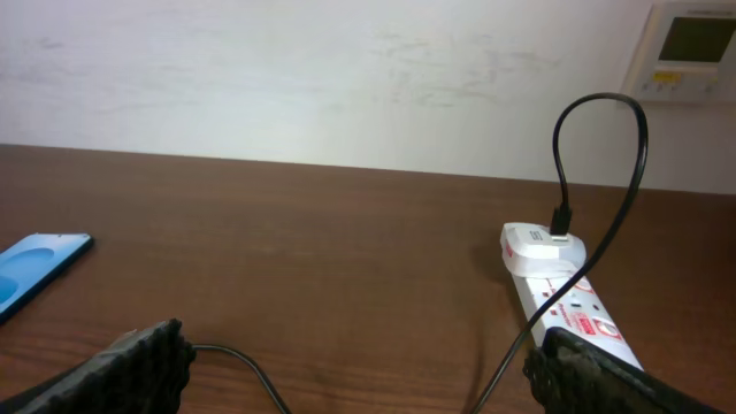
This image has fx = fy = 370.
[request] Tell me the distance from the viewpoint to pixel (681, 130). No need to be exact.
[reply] 56 cm
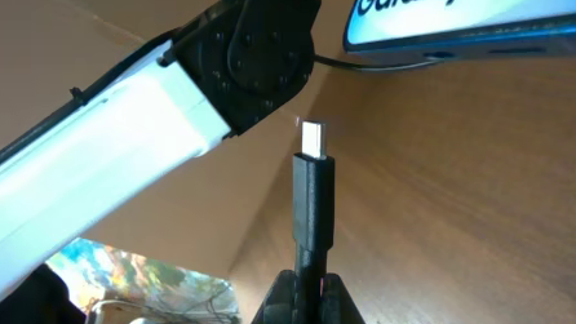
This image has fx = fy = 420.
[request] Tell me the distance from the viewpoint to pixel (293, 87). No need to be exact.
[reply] 22 cm
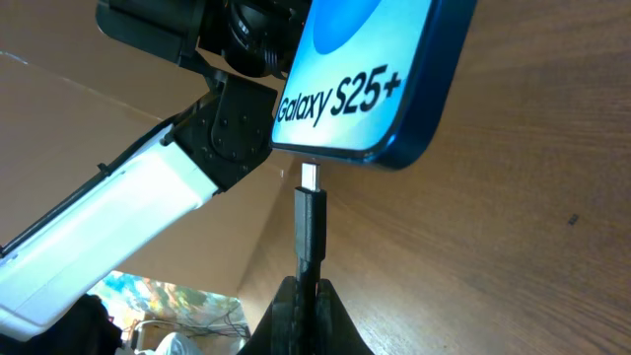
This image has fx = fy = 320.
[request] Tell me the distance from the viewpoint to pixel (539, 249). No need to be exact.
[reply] 31 cm
